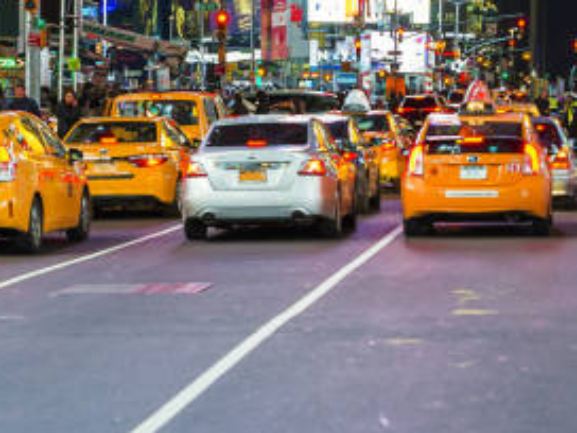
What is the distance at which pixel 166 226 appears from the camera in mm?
26556

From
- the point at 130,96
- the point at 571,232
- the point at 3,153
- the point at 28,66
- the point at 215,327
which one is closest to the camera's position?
the point at 215,327

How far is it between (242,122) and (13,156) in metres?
3.88

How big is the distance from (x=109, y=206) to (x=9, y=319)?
1317 cm

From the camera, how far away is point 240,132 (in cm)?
2387

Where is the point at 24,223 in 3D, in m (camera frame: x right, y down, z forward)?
(-2.87, 0.08, 20.97)

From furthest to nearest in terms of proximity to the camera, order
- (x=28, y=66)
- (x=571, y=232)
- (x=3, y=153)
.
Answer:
(x=28, y=66) → (x=571, y=232) → (x=3, y=153)

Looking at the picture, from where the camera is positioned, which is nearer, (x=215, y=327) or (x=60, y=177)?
(x=215, y=327)

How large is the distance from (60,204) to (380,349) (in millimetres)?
10358

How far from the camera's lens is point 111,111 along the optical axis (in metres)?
31.8

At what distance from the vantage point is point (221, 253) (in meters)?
21.4

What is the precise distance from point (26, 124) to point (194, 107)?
10.6 metres

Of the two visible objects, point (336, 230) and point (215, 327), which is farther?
point (336, 230)

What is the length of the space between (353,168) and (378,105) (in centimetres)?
5141

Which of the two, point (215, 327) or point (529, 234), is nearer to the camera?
point (215, 327)

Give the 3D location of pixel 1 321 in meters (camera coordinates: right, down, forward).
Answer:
(-2.17, 0.79, 14.55)

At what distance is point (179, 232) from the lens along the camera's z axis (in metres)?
25.1

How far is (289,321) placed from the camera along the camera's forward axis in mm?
14389

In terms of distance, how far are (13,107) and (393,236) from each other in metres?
12.4

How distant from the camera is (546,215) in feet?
77.7

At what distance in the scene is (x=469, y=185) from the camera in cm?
2352

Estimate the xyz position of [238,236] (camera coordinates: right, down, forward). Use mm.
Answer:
(-631, 255, 24441)

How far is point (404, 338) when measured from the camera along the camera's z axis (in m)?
13.3
